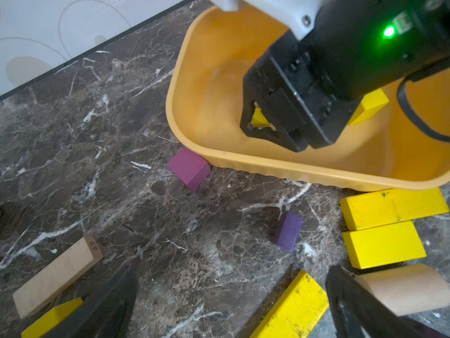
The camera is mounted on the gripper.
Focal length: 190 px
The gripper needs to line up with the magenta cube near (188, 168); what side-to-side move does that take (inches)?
The lateral move that lines the hand up with the magenta cube near (188, 168) is 1.7 in to the left.
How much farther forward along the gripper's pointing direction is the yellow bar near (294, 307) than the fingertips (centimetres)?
Projected onto the approach axis, the distance from the fingertips to the yellow bar near (294, 307) comes to 3.2 cm.
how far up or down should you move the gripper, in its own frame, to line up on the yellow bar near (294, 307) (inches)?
For the arm to point straight at the yellow bar near (294, 307), its up/down shift in the gripper's frame is 3.3 in down.
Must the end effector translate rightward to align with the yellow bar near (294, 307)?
yes
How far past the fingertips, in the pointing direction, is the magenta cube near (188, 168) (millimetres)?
For the fingertips to be even with the magenta cube near (188, 168), the arm must advance 104 mm.
